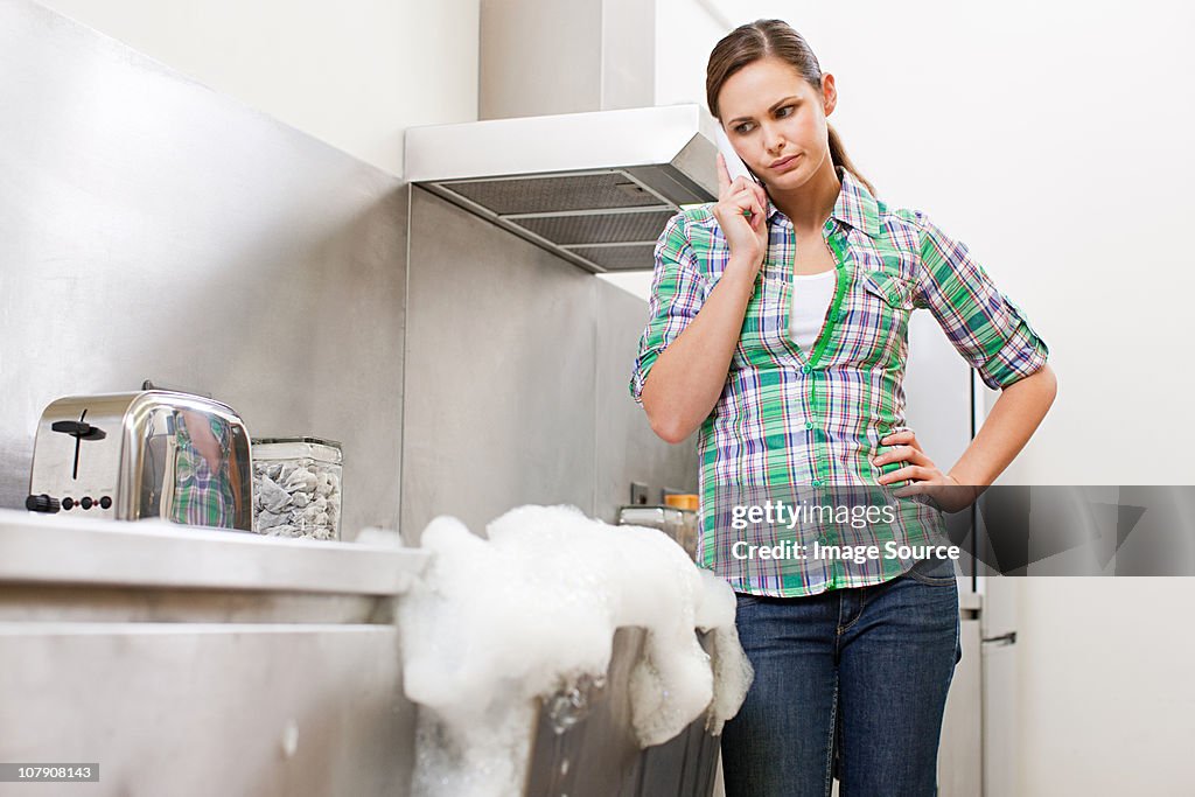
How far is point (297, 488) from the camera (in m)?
1.597
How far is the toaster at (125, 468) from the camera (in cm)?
123.4
